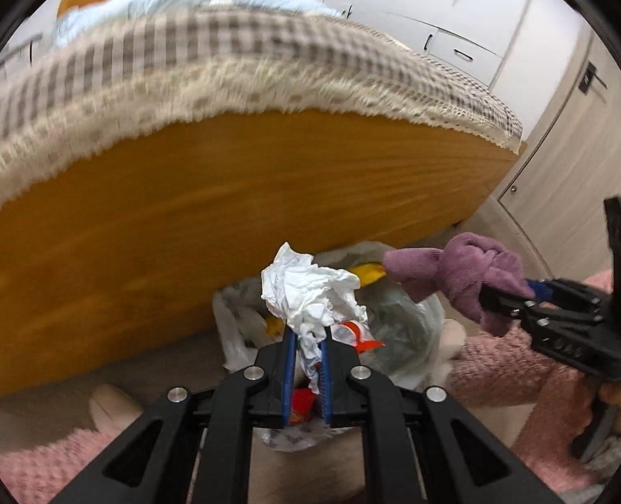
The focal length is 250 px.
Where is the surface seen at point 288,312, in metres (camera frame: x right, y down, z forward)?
(-0.011, 0.029, 0.114)

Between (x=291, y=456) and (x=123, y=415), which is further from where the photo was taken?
(x=291, y=456)

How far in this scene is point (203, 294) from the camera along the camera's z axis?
0.907 feet

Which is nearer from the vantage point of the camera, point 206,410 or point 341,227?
point 206,410

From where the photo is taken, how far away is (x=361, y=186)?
26.3 cm

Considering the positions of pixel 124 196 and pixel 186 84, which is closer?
pixel 186 84

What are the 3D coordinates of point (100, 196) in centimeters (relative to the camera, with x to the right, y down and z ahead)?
(-13.1, -3.7, 11.1)

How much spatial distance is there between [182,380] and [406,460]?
1.460ft

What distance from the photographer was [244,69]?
0.110 meters

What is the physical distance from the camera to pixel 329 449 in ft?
1.114

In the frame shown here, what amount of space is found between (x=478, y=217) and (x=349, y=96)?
1032 mm

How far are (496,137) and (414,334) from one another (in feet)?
1.224

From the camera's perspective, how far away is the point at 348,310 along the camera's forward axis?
0.129 meters

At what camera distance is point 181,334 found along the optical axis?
13.44 inches

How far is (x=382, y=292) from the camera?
38.1cm

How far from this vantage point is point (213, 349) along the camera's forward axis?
407 millimetres

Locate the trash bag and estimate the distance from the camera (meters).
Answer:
[405, 335], 0.339 meters

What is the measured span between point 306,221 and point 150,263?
0.536 feet
